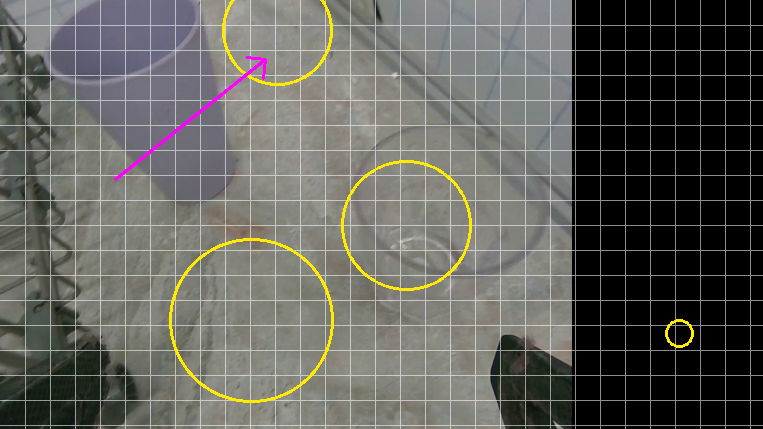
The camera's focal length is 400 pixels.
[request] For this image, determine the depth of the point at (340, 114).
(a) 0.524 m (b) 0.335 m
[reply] (b)
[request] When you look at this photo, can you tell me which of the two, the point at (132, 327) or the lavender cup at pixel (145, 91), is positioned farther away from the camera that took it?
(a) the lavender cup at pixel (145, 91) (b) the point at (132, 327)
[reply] (b)
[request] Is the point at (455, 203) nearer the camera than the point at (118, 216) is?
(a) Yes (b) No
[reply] (a)
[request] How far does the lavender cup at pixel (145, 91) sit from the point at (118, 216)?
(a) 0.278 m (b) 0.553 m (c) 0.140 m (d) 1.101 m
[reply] (c)
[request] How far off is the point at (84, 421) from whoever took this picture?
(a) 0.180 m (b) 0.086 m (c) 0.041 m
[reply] (b)
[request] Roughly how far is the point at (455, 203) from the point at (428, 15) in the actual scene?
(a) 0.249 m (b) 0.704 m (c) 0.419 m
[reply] (a)
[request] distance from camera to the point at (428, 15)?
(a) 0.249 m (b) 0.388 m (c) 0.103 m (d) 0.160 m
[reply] (b)
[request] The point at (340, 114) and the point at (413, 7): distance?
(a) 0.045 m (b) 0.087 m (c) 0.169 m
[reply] (c)
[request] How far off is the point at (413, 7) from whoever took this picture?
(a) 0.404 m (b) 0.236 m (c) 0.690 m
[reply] (a)
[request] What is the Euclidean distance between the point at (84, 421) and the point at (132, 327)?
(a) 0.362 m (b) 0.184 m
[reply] (b)
